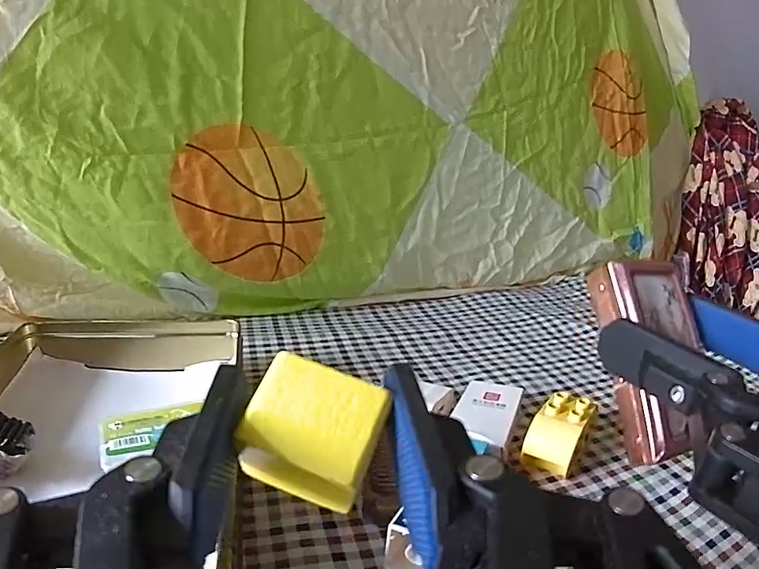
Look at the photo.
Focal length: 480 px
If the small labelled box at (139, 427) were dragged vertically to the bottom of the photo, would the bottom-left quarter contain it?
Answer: yes
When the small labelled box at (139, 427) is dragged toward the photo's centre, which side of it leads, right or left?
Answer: right
